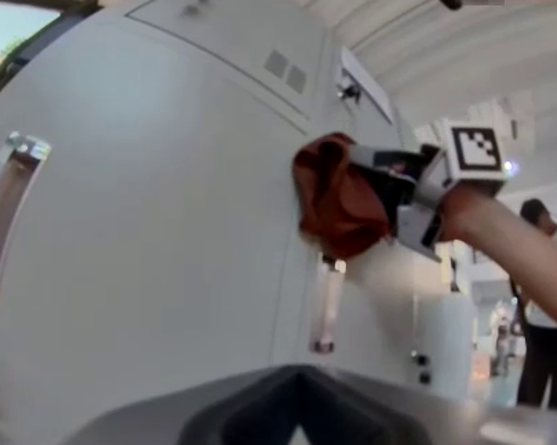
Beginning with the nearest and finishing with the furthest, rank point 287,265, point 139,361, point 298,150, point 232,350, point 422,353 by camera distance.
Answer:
1. point 139,361
2. point 232,350
3. point 287,265
4. point 298,150
5. point 422,353

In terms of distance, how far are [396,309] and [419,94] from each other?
5.544 ft

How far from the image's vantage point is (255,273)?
17.1 cm

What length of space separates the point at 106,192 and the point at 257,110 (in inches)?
6.66

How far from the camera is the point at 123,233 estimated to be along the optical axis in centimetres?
12.2

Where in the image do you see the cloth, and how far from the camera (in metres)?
(338,194), 0.210 metres

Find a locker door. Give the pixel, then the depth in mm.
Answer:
(157, 255), 131 mm

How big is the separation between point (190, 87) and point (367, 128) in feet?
1.129

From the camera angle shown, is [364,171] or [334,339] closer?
[334,339]

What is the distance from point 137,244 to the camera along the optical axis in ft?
0.411

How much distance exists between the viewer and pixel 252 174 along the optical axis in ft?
0.649

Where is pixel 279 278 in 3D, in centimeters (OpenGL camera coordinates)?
(0.0, -5.1, -18.3)

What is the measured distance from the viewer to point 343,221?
212mm

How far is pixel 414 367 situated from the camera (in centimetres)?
31.4

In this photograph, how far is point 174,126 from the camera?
163 mm

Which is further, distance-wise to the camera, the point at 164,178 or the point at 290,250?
the point at 290,250

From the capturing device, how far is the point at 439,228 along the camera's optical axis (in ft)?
0.627

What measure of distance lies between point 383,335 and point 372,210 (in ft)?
0.665

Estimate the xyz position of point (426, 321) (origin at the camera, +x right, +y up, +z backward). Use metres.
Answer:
(0.359, -0.228, -0.391)
